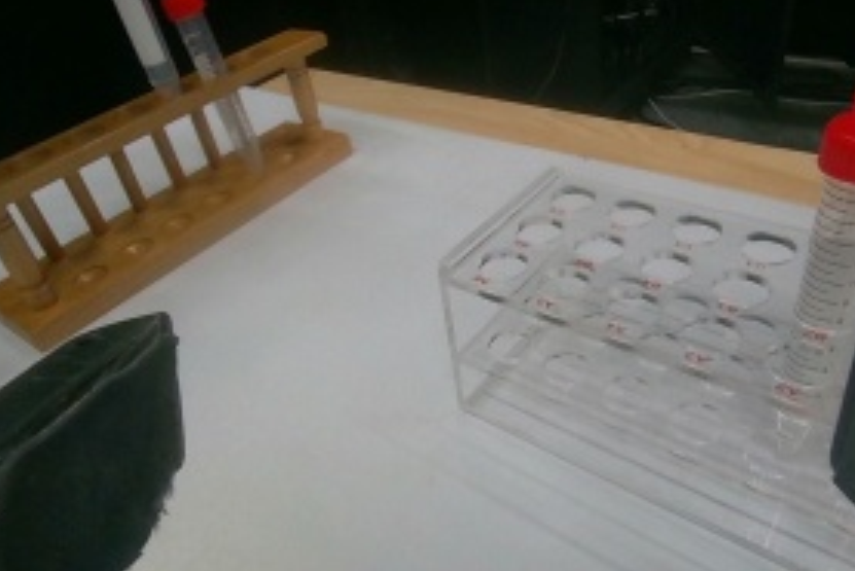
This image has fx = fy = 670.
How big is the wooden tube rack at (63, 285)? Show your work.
Real size ≈ 21.6 cm
Edge pixels: (5, 264), (318, 119)
Apparent size = √((318 − 5)² + (264 − 119)²) = 345 px
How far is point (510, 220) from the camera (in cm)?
25.0
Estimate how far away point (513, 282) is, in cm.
22.3
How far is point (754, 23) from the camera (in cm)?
156.1
